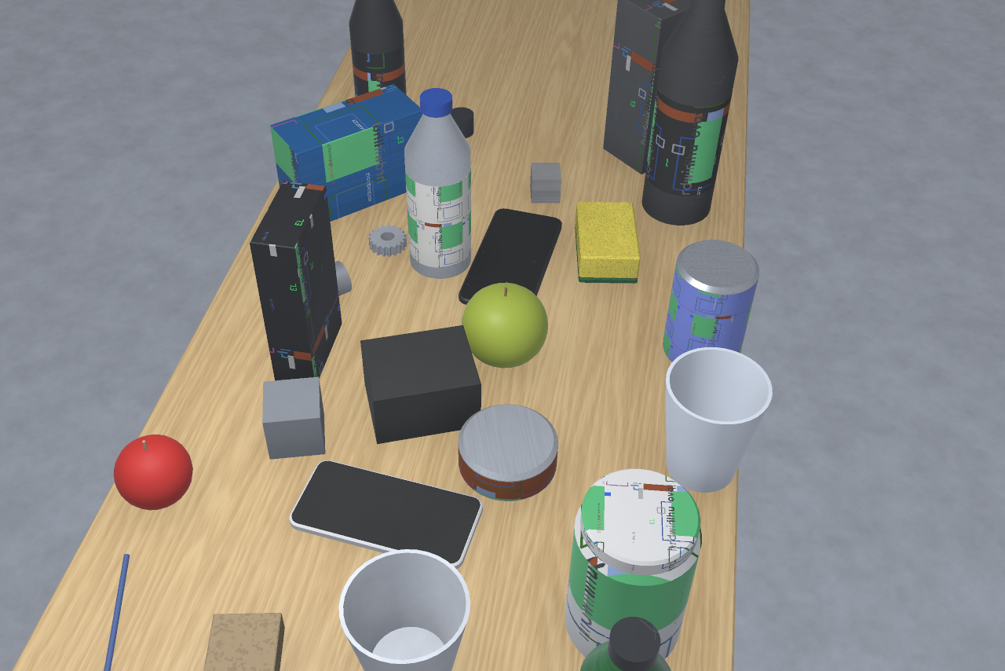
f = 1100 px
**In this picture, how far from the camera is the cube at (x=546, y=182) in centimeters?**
119.8 centimeters.

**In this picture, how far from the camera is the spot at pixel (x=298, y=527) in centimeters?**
89.3 centimeters.

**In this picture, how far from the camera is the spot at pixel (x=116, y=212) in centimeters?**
235.1 centimeters.

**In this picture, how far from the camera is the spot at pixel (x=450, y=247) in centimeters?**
109.8 centimeters.

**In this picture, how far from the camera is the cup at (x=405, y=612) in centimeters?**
82.2 centimeters.

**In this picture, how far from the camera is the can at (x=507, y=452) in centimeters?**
91.5 centimeters.

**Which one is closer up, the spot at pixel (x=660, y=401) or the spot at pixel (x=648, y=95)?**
The spot at pixel (x=660, y=401), by the look of it.

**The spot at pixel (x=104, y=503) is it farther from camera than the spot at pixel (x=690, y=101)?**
no

